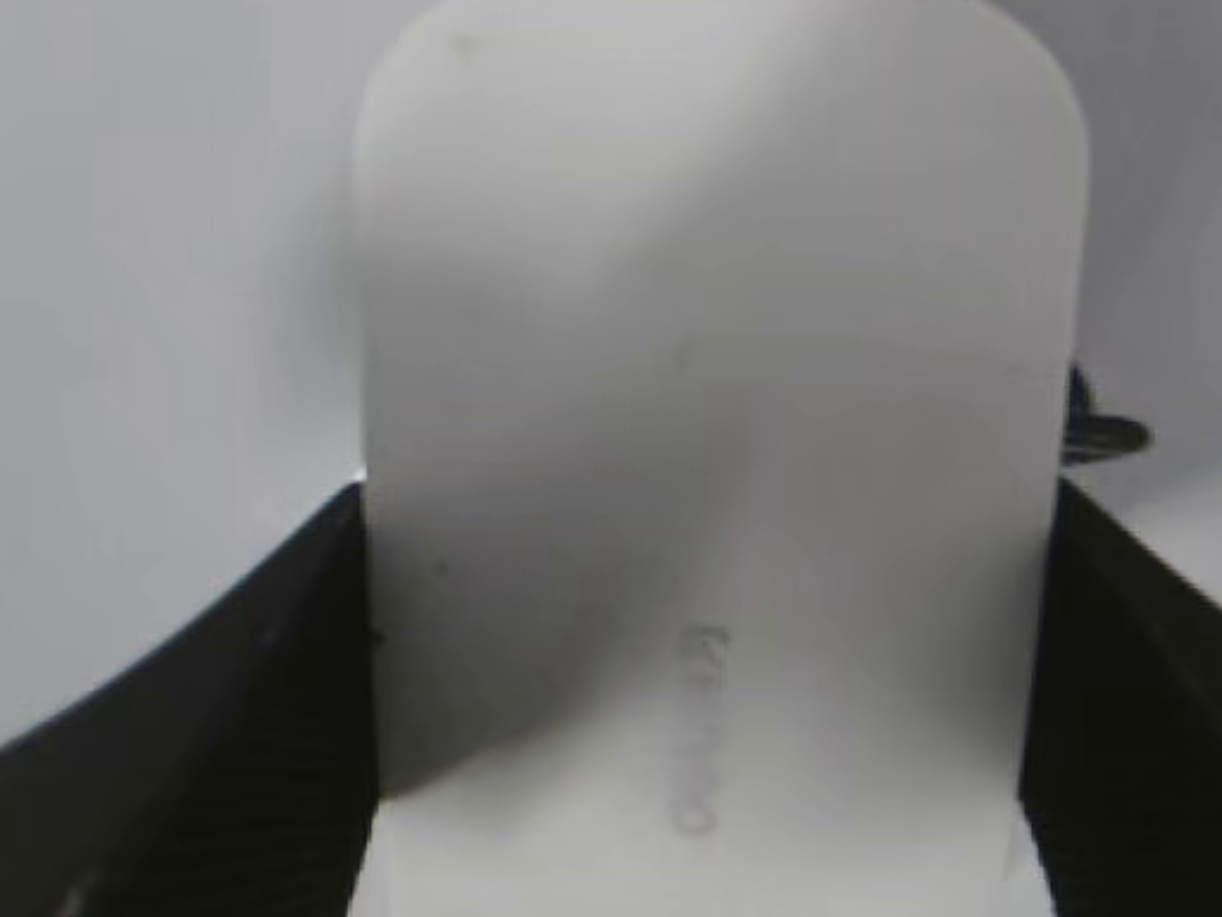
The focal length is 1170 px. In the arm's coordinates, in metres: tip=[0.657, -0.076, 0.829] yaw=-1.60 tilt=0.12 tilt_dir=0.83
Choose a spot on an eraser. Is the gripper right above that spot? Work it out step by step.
Eraser: pixel (708, 372)
Going straight down, the gripper lands at: (696, 549)
Offset right in the image: about 0.002 m
Offset up in the image: about 0.028 m
Image right, in the arm's axes = (cos(yaw), sin(yaw)) = (cos(-1.60), sin(-1.60)) = (-0.029, -1.000)
Image up, in the arm's axes = (-sin(yaw), cos(yaw)) = (1.000, -0.029)
Move = offset right * image right + offset up * image up = 0.002 * (-0.029, -1.000) + 0.028 * (1.000, -0.029) = (0.028, -0.003) m
Goal = tip + move = (0.657, -0.076) + (0.028, -0.003) = (0.685, -0.079) m
Distance to move = sqrt(0.028^2 + (-0.003)^2) = 0.028 m
Lined up (within 0.02 m)? 0.028 >= 0.02, so no
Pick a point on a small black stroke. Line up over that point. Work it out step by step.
Small black stroke: pixel (1101, 425)
Going straight down, the gripper lands at: (696, 549)
Offset right in the image: about 0.051 m
Offset up in the image: about -0.003 m
Image right, in the arm's axes = (cos(yaw), sin(yaw)) = (cos(-1.60), sin(-1.60)) = (-0.029, -1.000)
Image up, in the arm's axes = (-sin(yaw), cos(yaw)) = (1.000, -0.029)
Move = offset right * image right + offset up * image up = 0.051 * (-0.029, -1.000) + (-0.003) * (1.000, -0.029) = (-0.004, -0.051) m
Goal = tip + move = (0.657, -0.076) + (-0.004, -0.051) = (0.653, -0.127) m
Distance to move = sqrt((-0.004)^2 + (-0.051)^2) = 0.051 m
Lined up already (within 0.02 m)? 0.051 >= 0.02, so no
